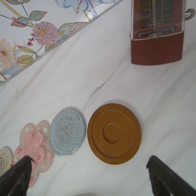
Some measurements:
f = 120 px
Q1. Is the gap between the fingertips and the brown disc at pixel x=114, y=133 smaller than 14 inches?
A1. Yes.

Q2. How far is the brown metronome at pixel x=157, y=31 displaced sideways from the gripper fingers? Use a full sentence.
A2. The side offset from the fingertips to the brown metronome at pixel x=157, y=31 works out to 11.8 centimetres right.

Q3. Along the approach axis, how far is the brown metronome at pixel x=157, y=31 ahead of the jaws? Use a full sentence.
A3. Along the gripper's pointing direction, the brown metronome at pixel x=157, y=31 lies ahead of the fingertips by 15.6 centimetres.

